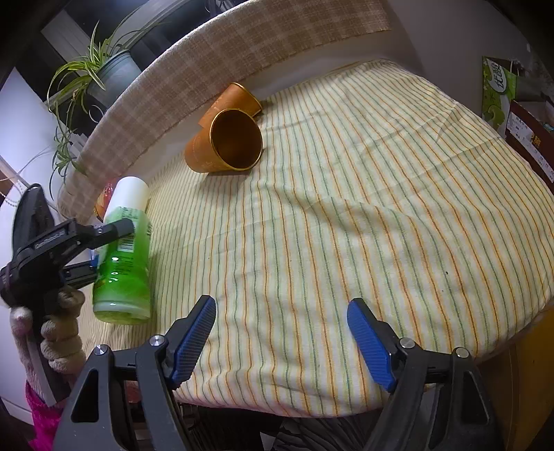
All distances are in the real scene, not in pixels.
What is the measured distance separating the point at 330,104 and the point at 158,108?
0.29 metres

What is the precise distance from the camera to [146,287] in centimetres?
18.9

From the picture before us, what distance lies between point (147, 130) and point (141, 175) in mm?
122

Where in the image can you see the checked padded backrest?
[173, 69]

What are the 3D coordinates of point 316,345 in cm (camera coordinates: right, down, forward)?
(2.5, 6.7, 12.2)

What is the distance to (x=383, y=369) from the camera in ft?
0.21

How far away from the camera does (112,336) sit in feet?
0.72

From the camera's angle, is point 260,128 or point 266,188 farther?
point 260,128

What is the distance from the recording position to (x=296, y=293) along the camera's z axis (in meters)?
0.14

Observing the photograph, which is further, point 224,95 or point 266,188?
point 224,95

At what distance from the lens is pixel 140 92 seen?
24.9 cm

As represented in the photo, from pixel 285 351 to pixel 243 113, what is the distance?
0.804ft

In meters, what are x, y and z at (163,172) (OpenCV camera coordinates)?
(-0.239, -0.140, 0.388)

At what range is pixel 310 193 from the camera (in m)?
0.17

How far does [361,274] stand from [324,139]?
0.15 m

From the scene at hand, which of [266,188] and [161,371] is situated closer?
[161,371]

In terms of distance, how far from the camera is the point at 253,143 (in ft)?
0.80

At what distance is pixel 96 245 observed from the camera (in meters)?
0.15
